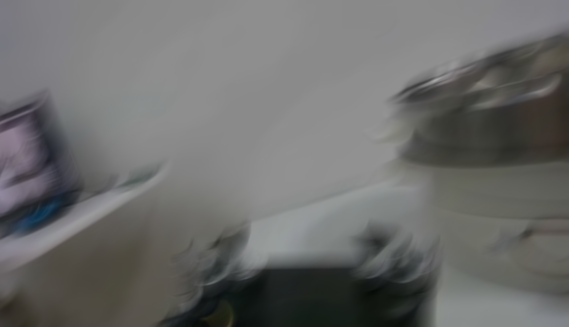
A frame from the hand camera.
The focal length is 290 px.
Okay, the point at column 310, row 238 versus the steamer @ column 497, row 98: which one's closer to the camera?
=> steamer @ column 497, row 98
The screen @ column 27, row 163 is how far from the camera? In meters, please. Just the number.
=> 0.707
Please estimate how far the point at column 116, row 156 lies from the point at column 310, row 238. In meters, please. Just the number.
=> 0.558
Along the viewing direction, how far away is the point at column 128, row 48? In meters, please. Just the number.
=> 0.695
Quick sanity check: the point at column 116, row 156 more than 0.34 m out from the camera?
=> yes
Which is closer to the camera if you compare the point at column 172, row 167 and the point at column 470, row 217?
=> point at column 470, row 217
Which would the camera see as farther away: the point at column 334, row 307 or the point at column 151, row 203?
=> point at column 151, row 203
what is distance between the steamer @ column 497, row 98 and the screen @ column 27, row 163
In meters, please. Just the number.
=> 0.940
